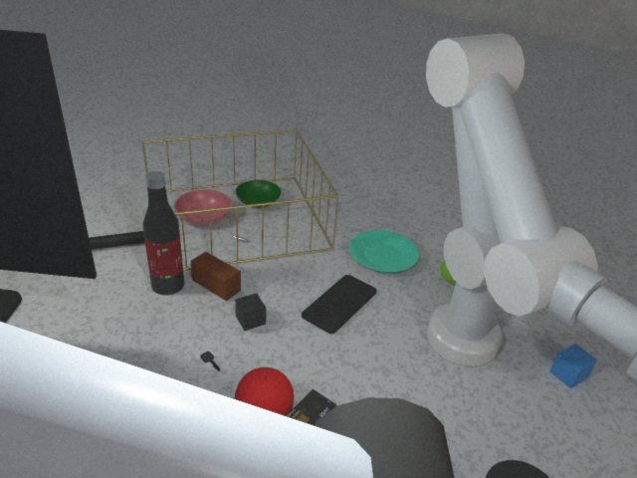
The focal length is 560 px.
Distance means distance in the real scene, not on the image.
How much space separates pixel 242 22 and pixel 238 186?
4.831ft

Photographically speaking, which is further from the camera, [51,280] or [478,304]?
[51,280]

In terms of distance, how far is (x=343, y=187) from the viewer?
1.374 meters

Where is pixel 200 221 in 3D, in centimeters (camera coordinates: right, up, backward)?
(-24.4, 3.6, -116.3)

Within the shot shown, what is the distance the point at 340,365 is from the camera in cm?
91.1

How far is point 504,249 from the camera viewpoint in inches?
27.38

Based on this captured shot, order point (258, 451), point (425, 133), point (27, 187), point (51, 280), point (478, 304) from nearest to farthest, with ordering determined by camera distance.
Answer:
point (258, 451) < point (27, 187) < point (478, 304) < point (51, 280) < point (425, 133)

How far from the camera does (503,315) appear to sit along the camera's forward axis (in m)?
1.035

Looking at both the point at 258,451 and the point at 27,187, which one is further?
the point at 27,187

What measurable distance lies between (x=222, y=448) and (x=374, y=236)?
0.923 metres

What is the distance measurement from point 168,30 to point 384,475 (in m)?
2.326

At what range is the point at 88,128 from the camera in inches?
60.72

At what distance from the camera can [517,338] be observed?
3.245ft

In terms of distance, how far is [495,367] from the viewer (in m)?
0.929

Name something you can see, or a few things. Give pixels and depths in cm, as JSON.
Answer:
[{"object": "bowl", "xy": [201, 203], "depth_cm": 125.5}, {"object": "block", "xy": [216, 276], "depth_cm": 100.0}, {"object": "plate", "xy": [383, 251], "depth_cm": 116.5}, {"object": "phone", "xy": [338, 304], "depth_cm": 101.8}]

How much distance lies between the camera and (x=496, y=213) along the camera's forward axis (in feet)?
2.407

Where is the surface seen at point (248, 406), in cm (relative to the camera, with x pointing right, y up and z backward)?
(-4.1, -9.8, -32.8)

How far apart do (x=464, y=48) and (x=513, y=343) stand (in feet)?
1.683
